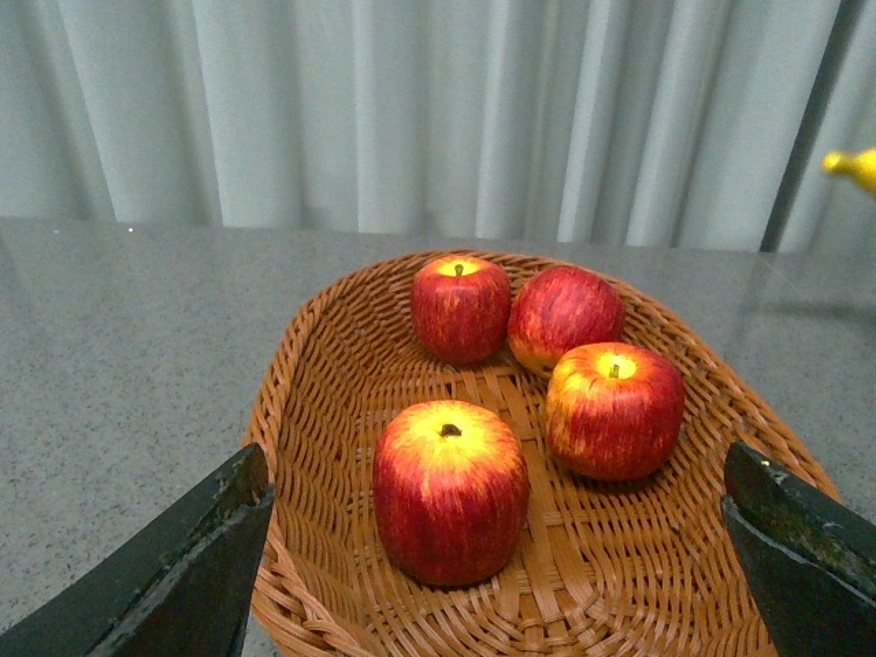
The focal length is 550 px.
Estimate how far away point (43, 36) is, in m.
0.607
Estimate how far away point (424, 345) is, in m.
0.369
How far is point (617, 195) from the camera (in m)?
0.657
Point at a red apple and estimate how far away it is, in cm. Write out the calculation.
Location: (452, 475)
Edges: (451, 400), (451, 585)
Span in the image = 585 − 400 = 185 px
Physical span ≈ 7.7 cm
Distance from the camera = focal length × physical span ÷ span in the image = 550 × 7.7 ÷ 185 = 22.9 cm
